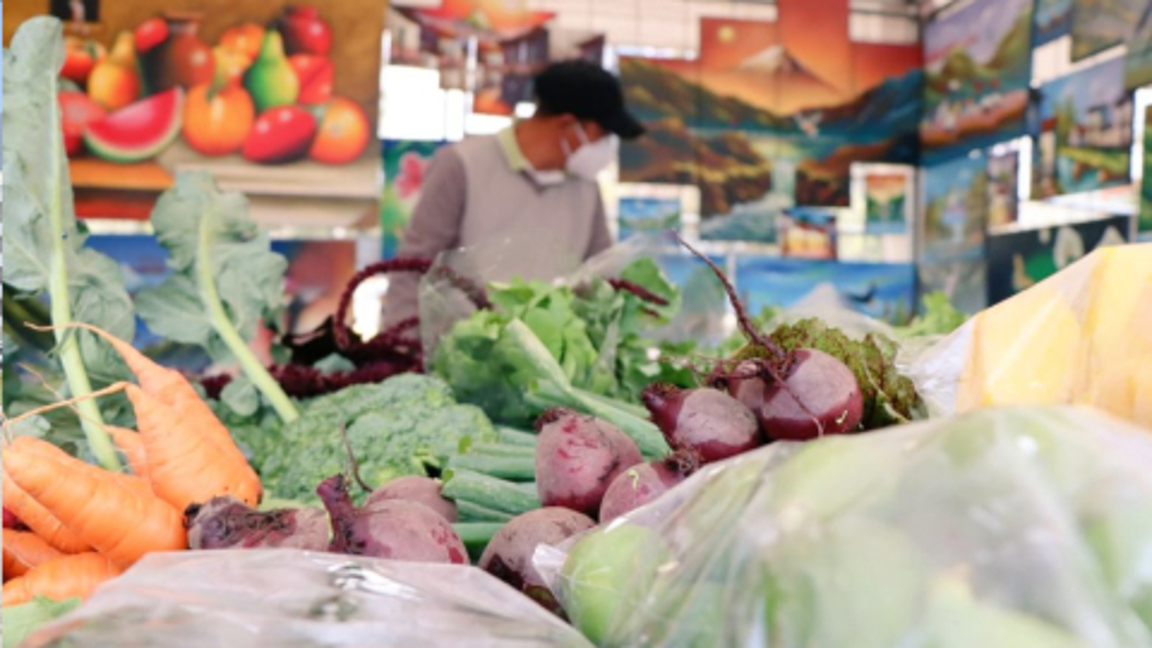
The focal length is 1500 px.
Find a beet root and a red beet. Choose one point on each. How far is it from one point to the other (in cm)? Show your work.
Beet root: pixel (390, 529), depth ≈ 96.2 cm
Red beet: pixel (788, 382), depth ≈ 101.3 cm
Gap in the image plane ≈ 27.9 cm
Depth gap = 101.3 - 96.2 = 5.1 cm
Total distance = sqrt(gap in the image plane^2 + depth gap^2) = sqrt(27.9^2 + 5.1^2) = 28.4 cm
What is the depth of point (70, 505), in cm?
116.7
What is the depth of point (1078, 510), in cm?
80.6
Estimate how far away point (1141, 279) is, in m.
0.996
